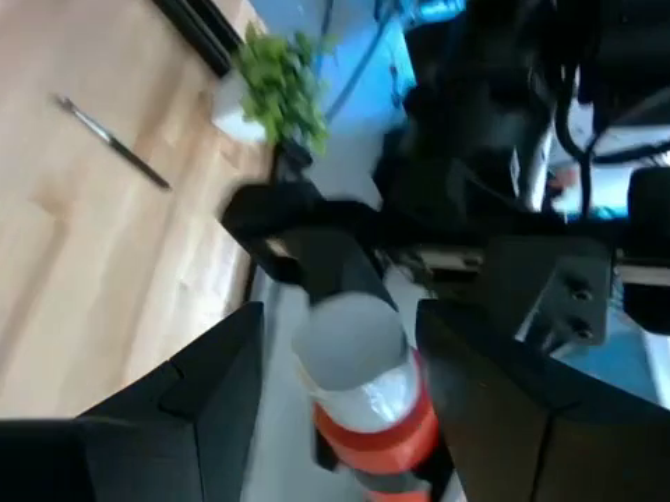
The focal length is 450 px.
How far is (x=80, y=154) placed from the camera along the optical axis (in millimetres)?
395

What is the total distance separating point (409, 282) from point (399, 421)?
0.280 feet

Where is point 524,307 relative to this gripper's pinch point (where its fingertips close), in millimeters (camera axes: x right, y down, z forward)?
(44, -3, 9)

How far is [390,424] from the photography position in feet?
0.356

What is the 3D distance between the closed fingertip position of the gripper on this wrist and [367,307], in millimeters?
6

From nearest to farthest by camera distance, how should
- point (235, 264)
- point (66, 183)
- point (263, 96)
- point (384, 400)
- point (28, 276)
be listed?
1. point (384, 400)
2. point (28, 276)
3. point (66, 183)
4. point (263, 96)
5. point (235, 264)

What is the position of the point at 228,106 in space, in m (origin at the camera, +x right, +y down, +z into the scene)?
(-0.132, -0.178, 0.551)

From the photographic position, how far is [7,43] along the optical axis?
1.152ft

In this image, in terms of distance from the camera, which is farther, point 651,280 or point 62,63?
point 62,63

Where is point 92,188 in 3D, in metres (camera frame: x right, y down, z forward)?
(-0.222, -0.057, 0.402)

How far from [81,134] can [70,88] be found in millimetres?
43

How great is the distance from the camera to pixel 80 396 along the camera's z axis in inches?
14.24

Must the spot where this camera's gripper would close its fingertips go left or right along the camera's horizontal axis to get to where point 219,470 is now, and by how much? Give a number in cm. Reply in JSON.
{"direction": "left", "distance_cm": 2.2}

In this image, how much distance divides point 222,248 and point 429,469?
464mm

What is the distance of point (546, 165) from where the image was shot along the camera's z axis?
0.171 meters

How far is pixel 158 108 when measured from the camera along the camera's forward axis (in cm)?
49.1

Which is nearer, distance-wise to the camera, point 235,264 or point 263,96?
point 263,96

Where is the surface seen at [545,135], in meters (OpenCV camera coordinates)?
(0.077, -0.042, 0.170)

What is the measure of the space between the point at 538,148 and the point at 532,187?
1.7 cm

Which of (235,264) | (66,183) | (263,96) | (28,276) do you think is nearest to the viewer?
(28,276)

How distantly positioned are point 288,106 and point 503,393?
483mm

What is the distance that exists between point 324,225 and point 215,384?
113mm

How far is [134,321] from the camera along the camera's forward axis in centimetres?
42.0

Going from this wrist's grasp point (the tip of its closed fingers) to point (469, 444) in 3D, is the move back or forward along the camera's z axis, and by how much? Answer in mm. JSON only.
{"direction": "back", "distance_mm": 21}

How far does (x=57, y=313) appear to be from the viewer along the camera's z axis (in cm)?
35.6

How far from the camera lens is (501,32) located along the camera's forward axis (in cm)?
18.2

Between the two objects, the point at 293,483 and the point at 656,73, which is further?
the point at 293,483
